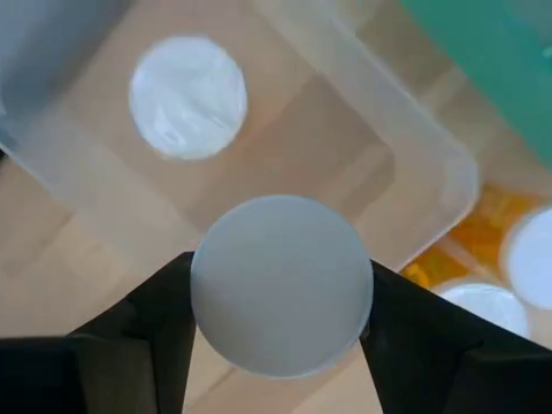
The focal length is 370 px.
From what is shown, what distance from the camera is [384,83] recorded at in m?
0.206

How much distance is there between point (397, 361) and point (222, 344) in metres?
0.040

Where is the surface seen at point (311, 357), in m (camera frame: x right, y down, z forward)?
(0.008, 0.036, 0.090)

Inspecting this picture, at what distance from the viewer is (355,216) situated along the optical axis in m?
0.222

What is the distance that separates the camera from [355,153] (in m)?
0.214

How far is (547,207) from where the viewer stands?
0.158 m

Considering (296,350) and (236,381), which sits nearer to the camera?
(296,350)

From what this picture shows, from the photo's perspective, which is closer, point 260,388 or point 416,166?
point 416,166

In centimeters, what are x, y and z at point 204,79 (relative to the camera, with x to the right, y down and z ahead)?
(-4.0, -6.9, 20.2)

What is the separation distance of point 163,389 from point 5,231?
22.4 centimetres

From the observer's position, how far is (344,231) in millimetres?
89

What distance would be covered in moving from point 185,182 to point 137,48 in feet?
0.254

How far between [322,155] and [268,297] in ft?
0.450

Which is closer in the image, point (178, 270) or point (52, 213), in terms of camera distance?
point (178, 270)

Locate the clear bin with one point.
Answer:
[383,150]

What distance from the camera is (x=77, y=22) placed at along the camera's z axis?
0.191 metres

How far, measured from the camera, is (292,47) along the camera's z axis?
200mm

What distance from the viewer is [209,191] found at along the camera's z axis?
0.718 ft
